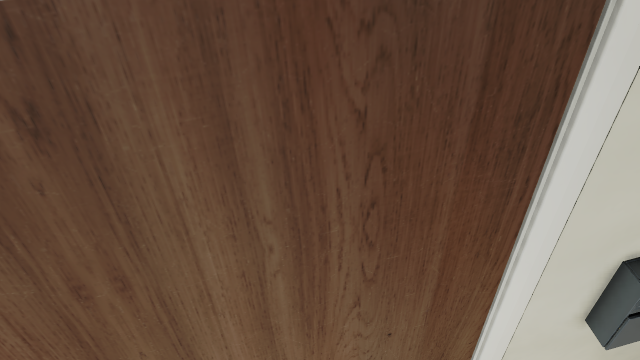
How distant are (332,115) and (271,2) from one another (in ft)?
0.451

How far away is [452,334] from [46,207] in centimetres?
72.5

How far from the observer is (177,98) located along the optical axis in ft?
1.547

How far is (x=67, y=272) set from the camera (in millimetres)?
594

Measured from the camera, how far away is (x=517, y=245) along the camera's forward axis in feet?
2.640

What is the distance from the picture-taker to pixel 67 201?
52.2 centimetres

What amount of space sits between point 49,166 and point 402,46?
33.9 centimetres

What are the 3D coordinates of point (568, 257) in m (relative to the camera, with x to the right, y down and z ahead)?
(0.389, 0.121, 0.843)

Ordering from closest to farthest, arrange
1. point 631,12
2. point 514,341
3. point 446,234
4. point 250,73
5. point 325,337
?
point 250,73 < point 631,12 < point 446,234 < point 325,337 < point 514,341

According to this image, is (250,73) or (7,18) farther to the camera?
(250,73)

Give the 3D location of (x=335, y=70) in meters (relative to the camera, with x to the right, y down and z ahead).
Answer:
(0.014, -0.100, 0.494)

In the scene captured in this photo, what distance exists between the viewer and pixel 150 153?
0.507m

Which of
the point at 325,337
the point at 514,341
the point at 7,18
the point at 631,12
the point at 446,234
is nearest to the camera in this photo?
the point at 7,18

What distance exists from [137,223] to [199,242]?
0.252 feet

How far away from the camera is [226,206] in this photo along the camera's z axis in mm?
585

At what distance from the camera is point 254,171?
55.8 cm

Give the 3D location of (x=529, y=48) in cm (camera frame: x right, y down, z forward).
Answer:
(20.8, -13.1, 53.6)

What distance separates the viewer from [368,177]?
0.611 metres

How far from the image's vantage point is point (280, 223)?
629mm

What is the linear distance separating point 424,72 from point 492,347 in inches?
27.58

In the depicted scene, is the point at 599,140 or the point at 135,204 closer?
the point at 135,204

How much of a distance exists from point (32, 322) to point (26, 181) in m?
0.235

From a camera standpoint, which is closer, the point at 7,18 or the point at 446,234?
the point at 7,18
